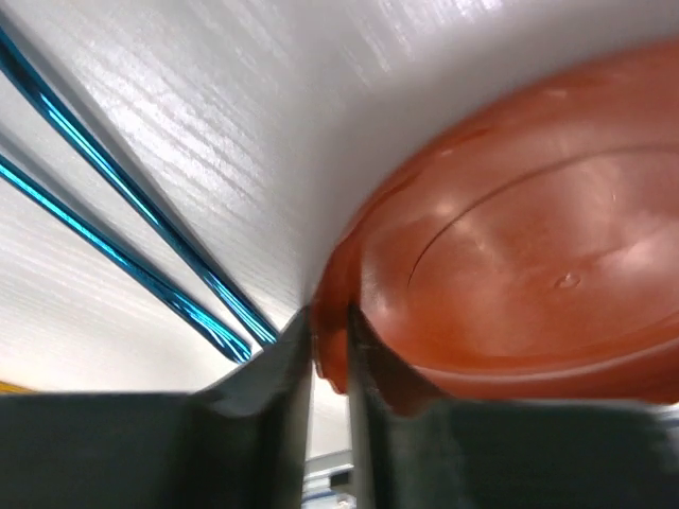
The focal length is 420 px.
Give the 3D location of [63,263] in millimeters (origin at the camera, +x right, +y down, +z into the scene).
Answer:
(-82, 2, 122)

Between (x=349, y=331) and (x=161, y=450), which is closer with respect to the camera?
(x=161, y=450)

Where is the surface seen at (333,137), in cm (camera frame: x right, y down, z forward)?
(-0.1, -2.7, 9.5)

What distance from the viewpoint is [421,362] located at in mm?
159

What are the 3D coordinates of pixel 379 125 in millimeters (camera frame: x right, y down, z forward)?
(9, -30, 93)

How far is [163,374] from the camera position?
0.180 metres

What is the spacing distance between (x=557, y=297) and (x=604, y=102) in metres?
0.067

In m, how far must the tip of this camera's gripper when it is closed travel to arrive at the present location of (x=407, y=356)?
0.035

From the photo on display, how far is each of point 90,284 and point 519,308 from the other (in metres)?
0.138

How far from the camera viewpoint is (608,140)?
0.300ft

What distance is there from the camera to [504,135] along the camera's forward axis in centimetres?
9.0

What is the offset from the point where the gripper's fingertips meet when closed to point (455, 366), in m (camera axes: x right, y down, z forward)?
(0.049, 0.022, 0.012)

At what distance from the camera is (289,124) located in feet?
0.300

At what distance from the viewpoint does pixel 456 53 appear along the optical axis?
8.1 cm

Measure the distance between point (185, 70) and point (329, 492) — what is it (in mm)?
379

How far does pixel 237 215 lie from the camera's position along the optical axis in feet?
0.365

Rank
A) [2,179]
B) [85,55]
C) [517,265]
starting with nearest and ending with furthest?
[85,55] < [2,179] < [517,265]

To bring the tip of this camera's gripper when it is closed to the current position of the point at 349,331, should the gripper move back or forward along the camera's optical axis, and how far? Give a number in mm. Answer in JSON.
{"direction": "back", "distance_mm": 27}

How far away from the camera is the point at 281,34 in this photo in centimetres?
7.7

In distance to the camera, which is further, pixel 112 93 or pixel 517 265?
pixel 517 265

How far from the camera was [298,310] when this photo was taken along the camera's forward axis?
0.484 ft

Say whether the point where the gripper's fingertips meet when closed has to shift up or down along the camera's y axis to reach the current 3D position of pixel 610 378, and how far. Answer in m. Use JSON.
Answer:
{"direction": "down", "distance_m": 0.025}

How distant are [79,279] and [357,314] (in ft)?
0.287

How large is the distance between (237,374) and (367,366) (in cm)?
2.8

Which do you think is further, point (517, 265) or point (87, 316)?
point (87, 316)

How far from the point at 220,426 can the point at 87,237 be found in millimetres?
94

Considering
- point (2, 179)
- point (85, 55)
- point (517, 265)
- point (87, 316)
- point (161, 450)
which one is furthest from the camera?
point (87, 316)
